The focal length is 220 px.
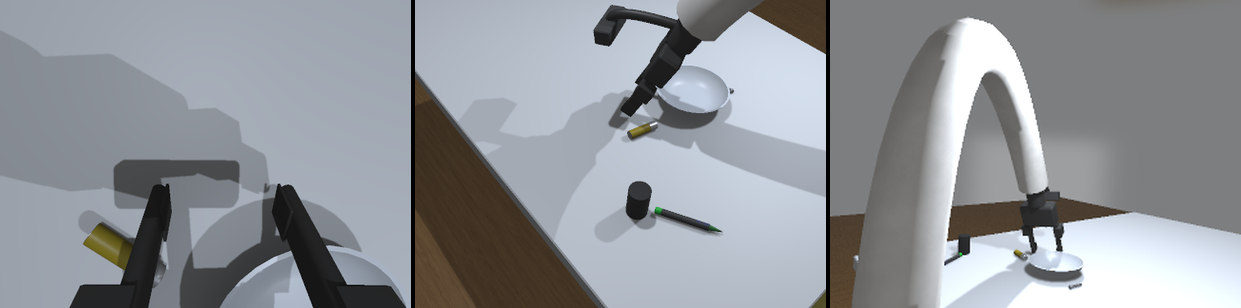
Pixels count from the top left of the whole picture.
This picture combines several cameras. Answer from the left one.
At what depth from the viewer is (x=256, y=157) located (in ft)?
0.465

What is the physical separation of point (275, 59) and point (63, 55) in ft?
0.411

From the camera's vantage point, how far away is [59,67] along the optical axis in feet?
0.415

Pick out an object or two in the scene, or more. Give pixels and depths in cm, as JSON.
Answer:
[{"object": "battery", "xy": [116, 249], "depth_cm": 12.7}]

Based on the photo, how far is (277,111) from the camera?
0.459 ft

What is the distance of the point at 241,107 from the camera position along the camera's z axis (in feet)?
0.452

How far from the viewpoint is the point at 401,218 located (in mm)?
155

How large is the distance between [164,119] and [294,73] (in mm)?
87

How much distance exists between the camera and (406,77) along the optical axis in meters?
0.145

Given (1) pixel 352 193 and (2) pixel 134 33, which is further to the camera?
(1) pixel 352 193

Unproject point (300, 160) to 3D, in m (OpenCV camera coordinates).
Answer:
(0.063, 0.005, 0.145)

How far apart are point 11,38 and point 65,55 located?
3.0cm

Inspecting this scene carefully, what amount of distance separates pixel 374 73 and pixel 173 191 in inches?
5.97

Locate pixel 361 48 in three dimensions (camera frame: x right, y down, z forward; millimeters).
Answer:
(100, -68, 140)

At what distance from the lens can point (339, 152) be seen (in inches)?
5.76

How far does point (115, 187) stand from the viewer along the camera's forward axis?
5.37 inches

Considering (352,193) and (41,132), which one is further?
(352,193)
